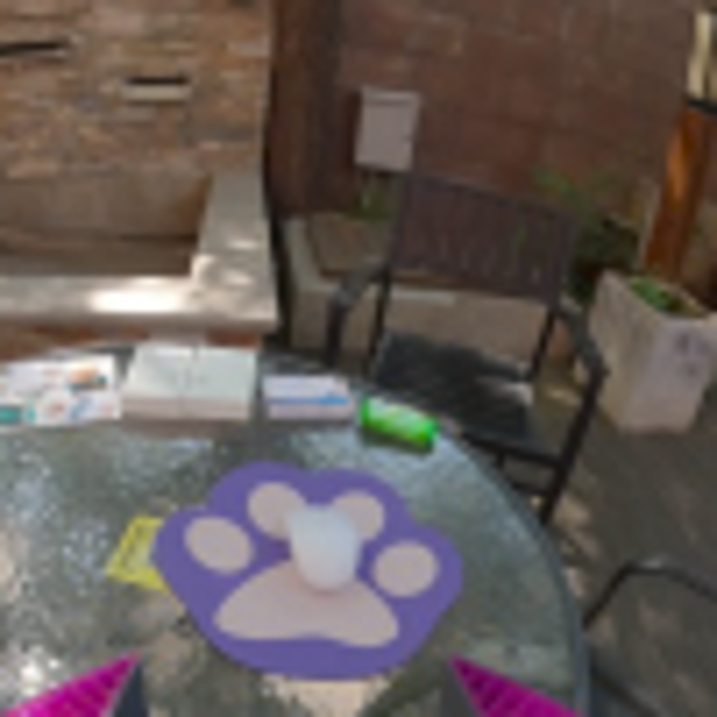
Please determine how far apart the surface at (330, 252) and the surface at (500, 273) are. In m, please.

1.246 metres

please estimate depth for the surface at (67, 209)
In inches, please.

121.1 inches

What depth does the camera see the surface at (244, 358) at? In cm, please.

77.6 centimetres

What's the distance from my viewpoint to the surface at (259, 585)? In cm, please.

49.3 centimetres

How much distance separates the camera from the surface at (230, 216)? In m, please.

2.323 metres

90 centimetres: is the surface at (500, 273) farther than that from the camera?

yes

